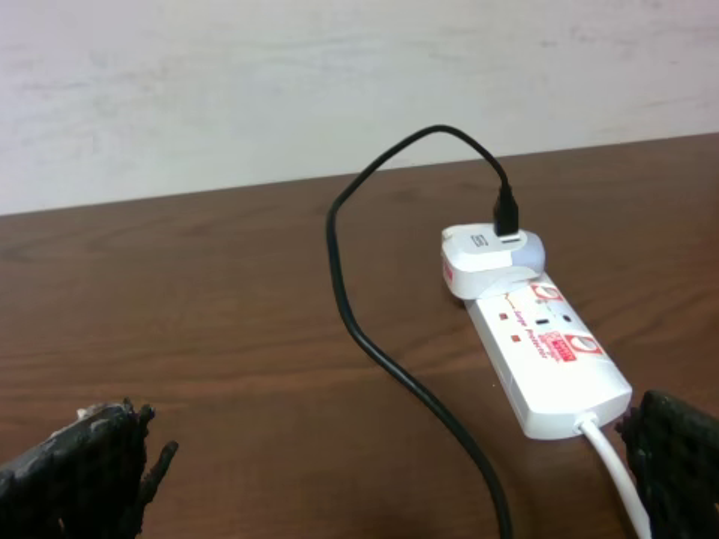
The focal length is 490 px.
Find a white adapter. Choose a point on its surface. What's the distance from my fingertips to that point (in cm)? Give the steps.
Where the fingertips would meet: pixel (374, 445), depth ≈ 9.5 cm
White adapter: pixel (492, 264), depth ≈ 32.7 cm
Forward = object depth − fingertip depth = 32.7 − 9.5 = 23.2 cm
Right of the fingertips ≈ 7.8 cm
Down from the fingertips ≈ -3.7 cm
Total distance = √(forward² + right² + down²) = √(23.2² + 7.8² + (-3.7)²) = 24.8 cm
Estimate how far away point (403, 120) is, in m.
0.58
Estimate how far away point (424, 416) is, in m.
0.28
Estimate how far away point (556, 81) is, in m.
0.58
